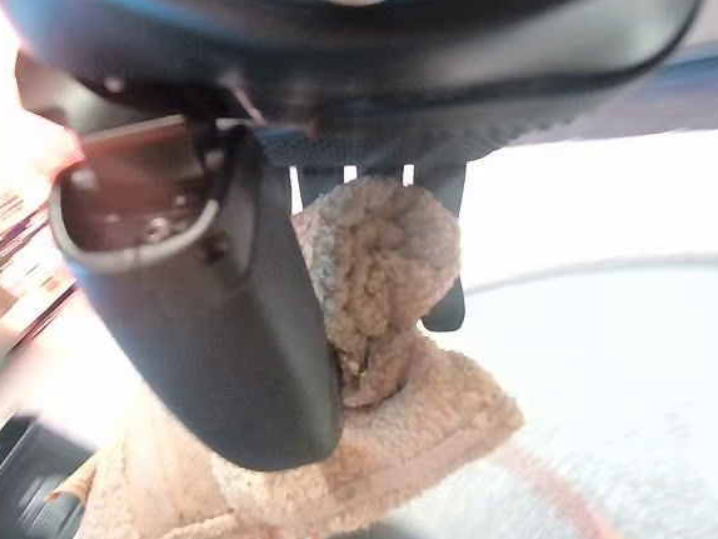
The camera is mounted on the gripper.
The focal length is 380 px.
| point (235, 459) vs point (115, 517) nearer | point (235, 459) |
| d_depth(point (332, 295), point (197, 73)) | 4 cm |
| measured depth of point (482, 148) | 7 cm |
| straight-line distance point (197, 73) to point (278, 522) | 11 cm |
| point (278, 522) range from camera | 10 cm |
